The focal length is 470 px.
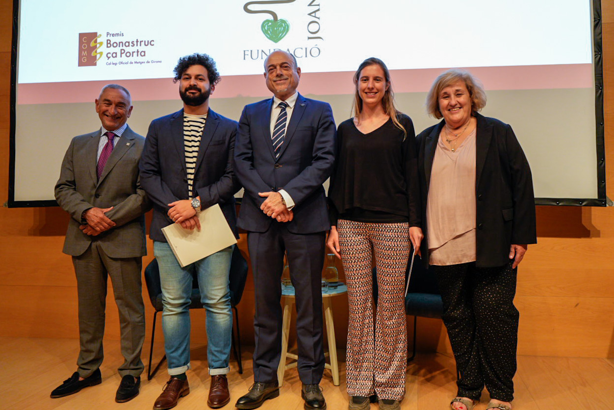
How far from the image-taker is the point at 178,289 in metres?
2.40

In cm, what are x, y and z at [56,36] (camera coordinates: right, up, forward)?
(-176, 119, 329)

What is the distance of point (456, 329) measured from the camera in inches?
89.5

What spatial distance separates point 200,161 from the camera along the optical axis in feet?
7.83

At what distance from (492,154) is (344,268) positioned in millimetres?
866

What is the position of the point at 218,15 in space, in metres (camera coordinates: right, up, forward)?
(-0.59, 1.26, 3.11)

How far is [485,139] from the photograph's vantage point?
217 centimetres

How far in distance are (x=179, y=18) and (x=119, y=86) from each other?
0.80 metres

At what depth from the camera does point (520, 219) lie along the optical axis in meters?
2.15

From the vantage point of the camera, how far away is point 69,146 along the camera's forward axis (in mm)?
2696

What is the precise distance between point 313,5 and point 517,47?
4.27 ft

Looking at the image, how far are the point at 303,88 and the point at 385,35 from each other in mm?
614

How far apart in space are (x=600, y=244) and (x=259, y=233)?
226cm

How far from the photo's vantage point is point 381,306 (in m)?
2.25

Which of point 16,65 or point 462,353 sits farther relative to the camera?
point 16,65

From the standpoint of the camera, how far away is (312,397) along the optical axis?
2240 mm

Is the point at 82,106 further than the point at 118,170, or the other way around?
the point at 82,106

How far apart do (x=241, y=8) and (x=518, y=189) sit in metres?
2.08

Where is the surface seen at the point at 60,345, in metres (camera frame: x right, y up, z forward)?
(-1.81, -1.03, 3.40)

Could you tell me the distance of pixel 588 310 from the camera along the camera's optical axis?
3.08m

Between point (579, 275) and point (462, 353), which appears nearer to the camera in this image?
point (462, 353)
